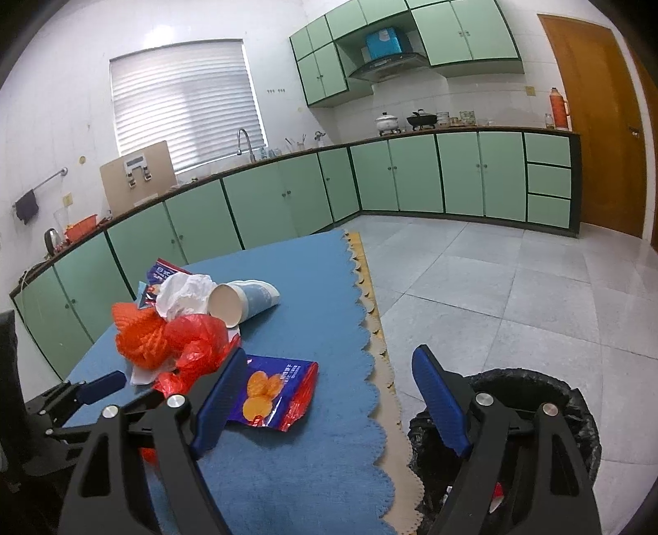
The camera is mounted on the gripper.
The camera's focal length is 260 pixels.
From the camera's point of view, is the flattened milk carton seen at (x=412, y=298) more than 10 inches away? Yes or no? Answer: Not visible
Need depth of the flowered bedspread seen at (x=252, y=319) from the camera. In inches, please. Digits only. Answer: Not in the image
The snack wrapper seen at (x=276, y=391) or the spot at pixel (x=323, y=319), farther from camera? Answer: spot at pixel (x=323, y=319)
